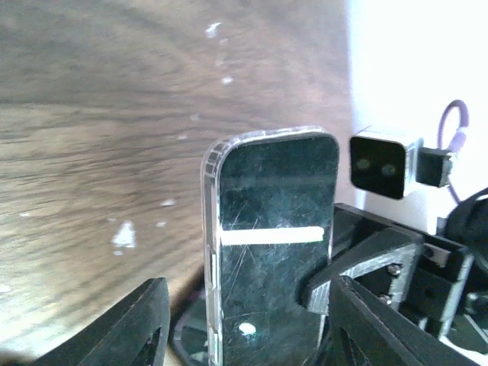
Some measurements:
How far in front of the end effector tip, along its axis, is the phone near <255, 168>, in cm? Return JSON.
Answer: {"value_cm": 3.0}
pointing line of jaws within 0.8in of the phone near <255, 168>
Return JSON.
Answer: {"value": false}
